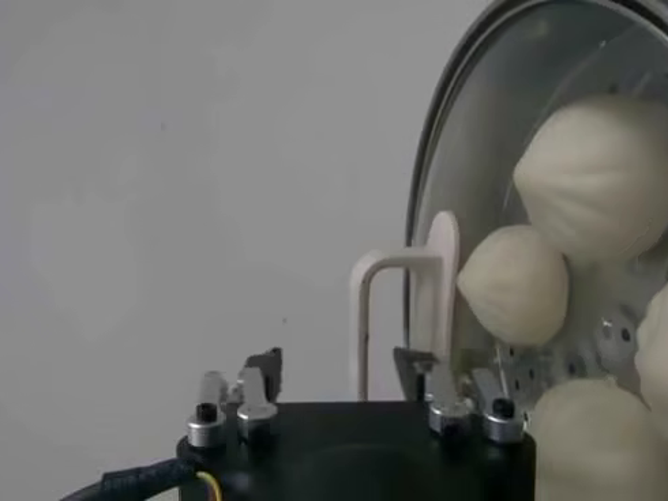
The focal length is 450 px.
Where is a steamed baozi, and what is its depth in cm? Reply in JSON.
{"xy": [600, 174], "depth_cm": 17.9}
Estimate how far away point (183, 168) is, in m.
0.506
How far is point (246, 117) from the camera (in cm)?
49.9
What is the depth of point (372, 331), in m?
0.550
